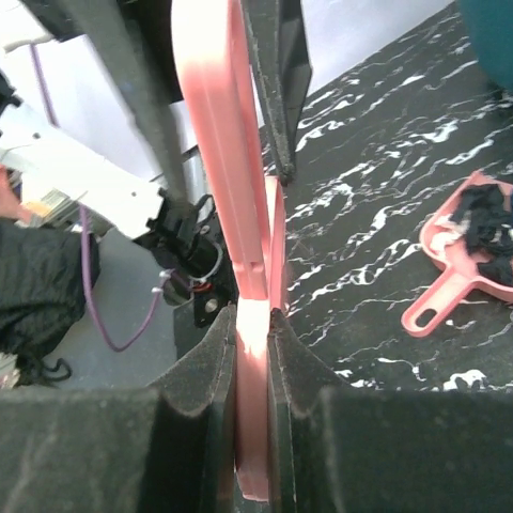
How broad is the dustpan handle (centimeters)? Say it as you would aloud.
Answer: Three centimetres
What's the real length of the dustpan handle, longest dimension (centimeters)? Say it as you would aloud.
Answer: Seven centimetres
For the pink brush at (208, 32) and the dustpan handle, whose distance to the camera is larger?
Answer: The dustpan handle
